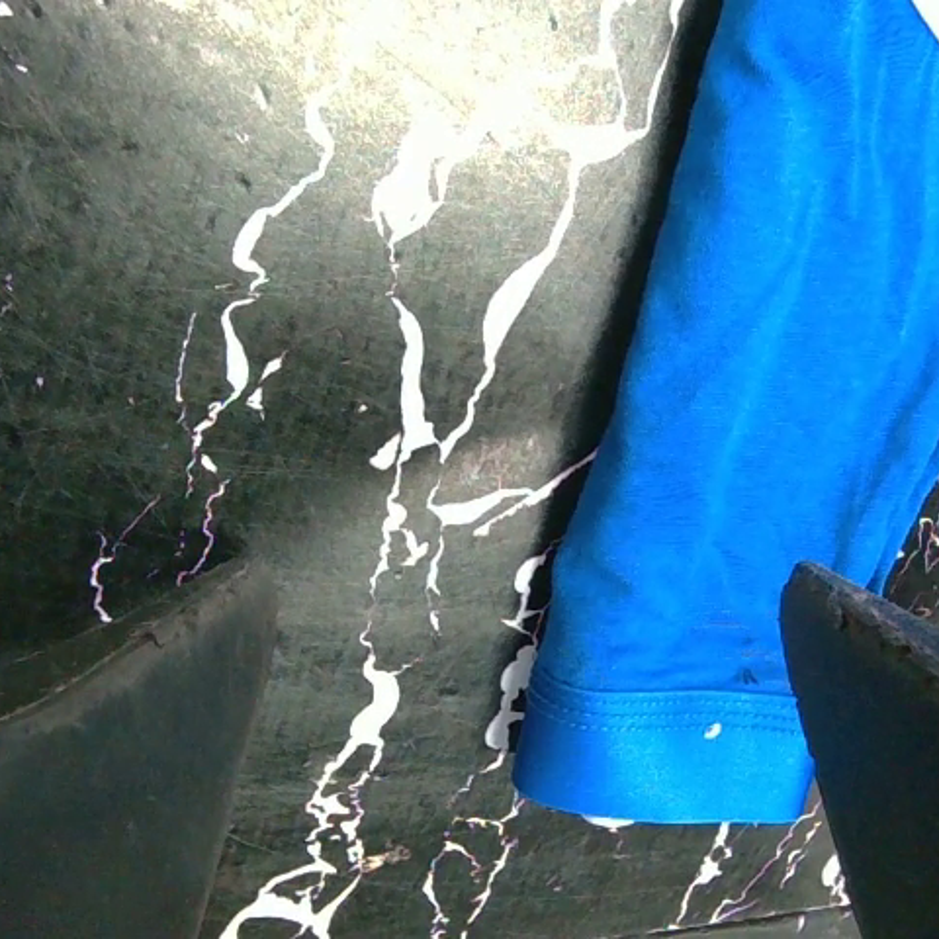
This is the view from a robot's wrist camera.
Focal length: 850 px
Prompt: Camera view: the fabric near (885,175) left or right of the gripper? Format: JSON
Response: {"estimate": "right"}

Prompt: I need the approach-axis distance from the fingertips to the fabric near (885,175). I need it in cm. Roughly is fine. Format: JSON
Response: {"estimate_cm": 7}

